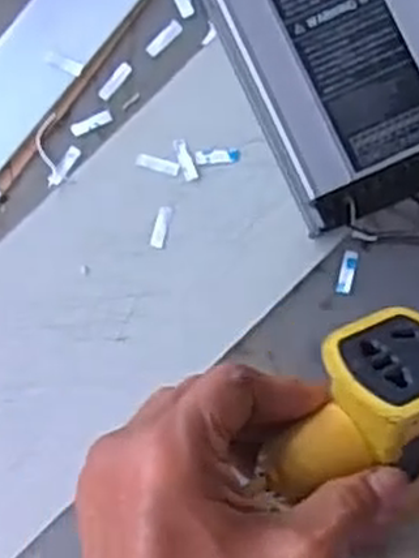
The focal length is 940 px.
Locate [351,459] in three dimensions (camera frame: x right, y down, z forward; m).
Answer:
(0.052, 0.066, 0.349)

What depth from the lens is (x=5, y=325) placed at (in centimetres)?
54.6

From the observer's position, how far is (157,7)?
0.570 metres

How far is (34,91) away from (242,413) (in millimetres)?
297

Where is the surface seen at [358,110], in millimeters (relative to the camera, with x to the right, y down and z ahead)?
(80, -92, 519)

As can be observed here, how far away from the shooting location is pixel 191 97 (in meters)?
0.566

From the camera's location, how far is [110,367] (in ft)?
1.798

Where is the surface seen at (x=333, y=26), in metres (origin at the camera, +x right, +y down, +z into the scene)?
(0.067, -0.138, 0.524)

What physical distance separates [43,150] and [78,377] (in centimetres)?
13.6

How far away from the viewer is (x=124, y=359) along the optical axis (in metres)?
0.549

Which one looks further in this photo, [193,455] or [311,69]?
[311,69]

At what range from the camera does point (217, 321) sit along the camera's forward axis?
55.4 cm

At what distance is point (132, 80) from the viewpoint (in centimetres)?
56.6

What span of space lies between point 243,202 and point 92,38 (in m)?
0.134

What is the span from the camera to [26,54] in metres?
0.559

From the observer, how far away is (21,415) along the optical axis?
542 mm

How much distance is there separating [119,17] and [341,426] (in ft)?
1.043

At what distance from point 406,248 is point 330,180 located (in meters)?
0.081

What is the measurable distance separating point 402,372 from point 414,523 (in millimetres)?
1050
